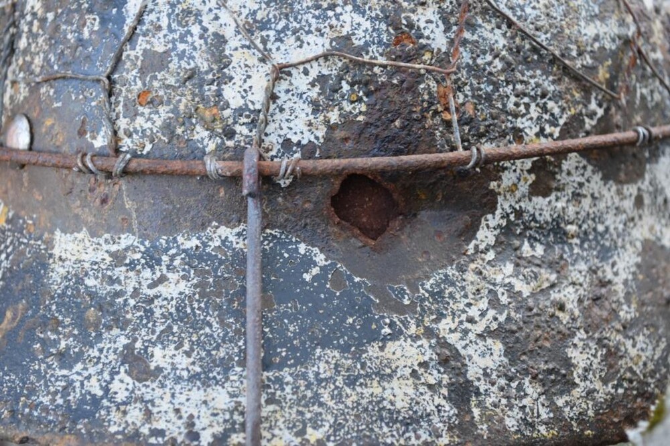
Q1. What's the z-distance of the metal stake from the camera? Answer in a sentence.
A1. That's 34.2 inches.

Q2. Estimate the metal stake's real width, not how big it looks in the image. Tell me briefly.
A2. 0.3 inches, roughly.

